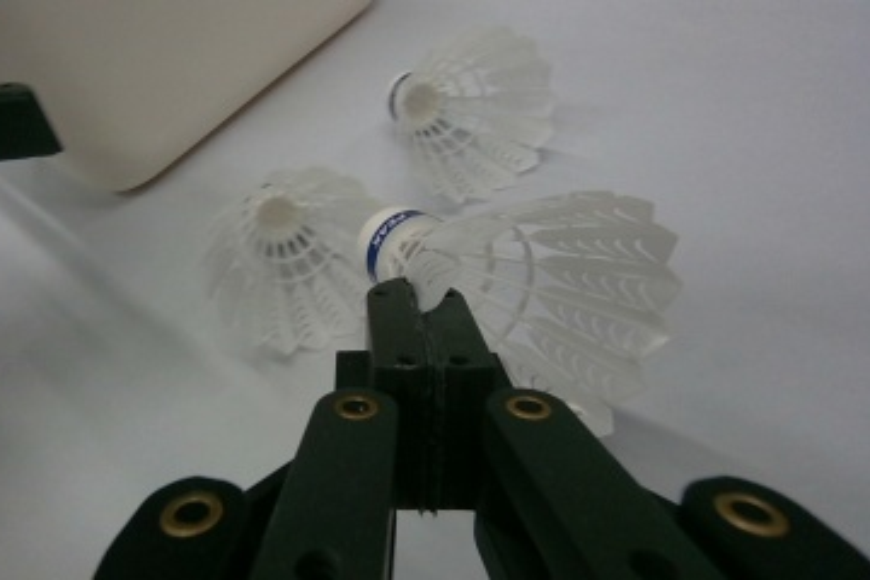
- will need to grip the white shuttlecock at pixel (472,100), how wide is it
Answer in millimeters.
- 64 millimeters
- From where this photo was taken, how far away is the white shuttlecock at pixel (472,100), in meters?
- 0.229 meters
